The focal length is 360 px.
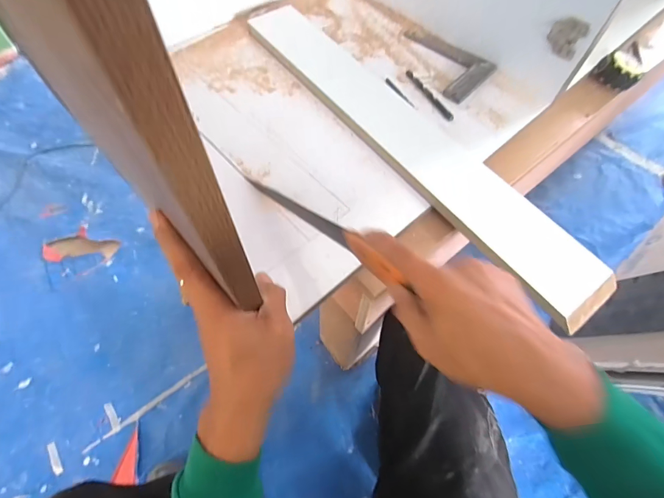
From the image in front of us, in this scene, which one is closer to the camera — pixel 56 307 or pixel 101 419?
pixel 101 419

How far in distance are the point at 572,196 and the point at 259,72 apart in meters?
1.23

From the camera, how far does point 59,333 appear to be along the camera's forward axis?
1037mm

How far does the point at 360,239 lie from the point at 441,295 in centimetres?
10.3

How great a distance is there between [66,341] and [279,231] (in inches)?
36.89

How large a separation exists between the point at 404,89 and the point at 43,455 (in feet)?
3.92

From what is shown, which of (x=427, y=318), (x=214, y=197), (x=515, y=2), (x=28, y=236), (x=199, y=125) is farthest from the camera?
(x=28, y=236)

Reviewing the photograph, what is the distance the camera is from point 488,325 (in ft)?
0.84

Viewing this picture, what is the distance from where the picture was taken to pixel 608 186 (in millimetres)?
1314

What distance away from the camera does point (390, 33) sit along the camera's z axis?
0.68m

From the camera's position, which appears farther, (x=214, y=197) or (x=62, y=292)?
(x=62, y=292)

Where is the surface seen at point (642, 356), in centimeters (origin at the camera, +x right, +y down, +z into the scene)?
(64.5, 22.3, 73.9)

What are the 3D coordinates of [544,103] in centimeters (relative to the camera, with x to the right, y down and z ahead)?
(34.8, -23.8, 58.5)

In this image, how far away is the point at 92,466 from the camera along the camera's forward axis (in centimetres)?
88.2

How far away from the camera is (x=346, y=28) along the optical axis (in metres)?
0.69

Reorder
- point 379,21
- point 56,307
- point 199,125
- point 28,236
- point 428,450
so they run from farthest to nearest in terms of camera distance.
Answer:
1. point 28,236
2. point 56,307
3. point 379,21
4. point 199,125
5. point 428,450

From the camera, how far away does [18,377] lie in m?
0.99

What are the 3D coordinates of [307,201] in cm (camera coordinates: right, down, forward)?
(-3.3, -6.5, 48.9)

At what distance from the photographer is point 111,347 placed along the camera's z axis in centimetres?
102.6

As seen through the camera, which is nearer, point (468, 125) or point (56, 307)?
point (468, 125)

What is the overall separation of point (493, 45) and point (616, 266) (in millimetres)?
817

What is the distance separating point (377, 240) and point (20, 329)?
1234 mm

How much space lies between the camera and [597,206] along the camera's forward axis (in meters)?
1.28
